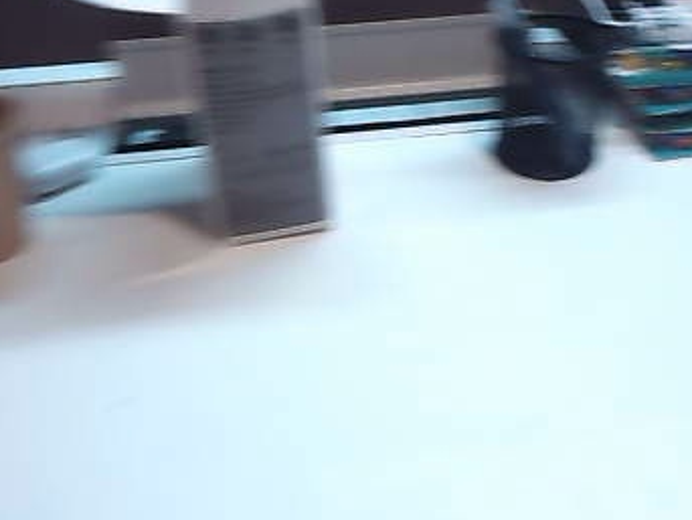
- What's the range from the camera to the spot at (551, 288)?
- 56.8 cm
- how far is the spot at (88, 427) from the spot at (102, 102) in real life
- 38.8 cm
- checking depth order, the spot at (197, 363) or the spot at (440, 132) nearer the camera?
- the spot at (197, 363)
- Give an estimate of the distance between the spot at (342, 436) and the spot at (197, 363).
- 10.2 cm
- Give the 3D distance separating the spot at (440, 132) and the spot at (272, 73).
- 21.6 cm
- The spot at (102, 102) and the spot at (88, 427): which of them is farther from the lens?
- the spot at (102, 102)
